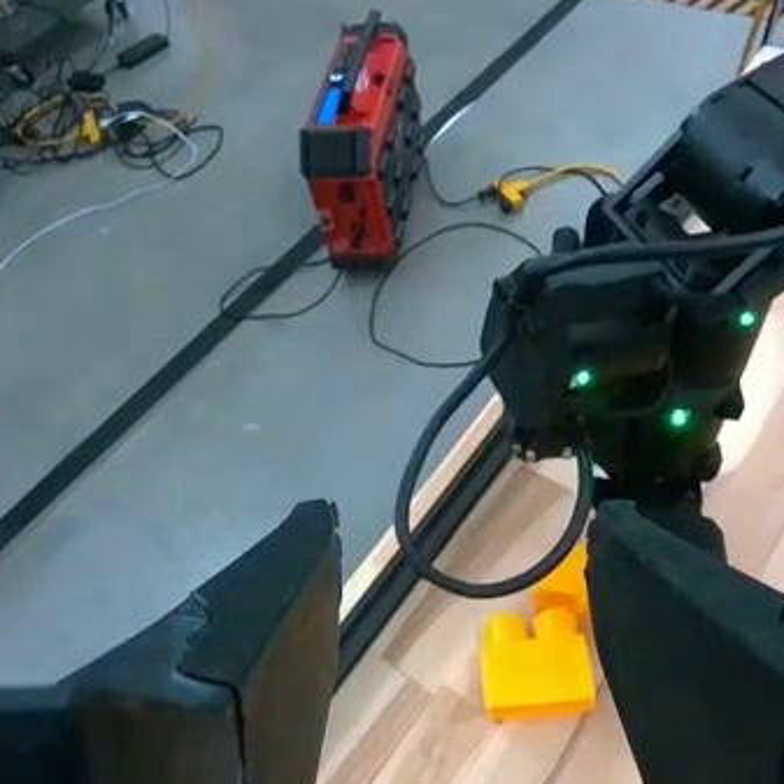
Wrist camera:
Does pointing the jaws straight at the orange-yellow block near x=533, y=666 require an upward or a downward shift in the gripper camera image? Down.
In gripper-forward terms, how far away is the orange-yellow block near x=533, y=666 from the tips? 0.270 metres.
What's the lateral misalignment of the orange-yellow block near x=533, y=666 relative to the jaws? 0.070 metres right.
